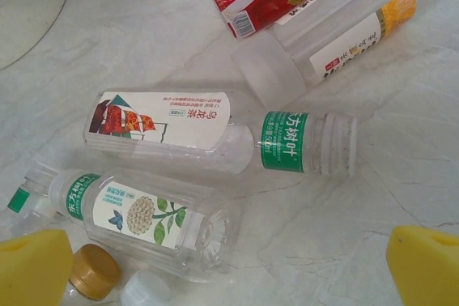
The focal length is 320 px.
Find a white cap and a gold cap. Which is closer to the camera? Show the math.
White cap: pixel (146, 293), depth ≈ 20.2 cm
Gold cap: pixel (93, 274), depth ≈ 22.7 cm
Depths: 20.2 < 22.7
Closer: white cap
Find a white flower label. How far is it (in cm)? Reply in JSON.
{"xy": [129, 212], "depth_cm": 21.1}
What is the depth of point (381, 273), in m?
0.19
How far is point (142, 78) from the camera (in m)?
0.35
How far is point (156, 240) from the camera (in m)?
0.20
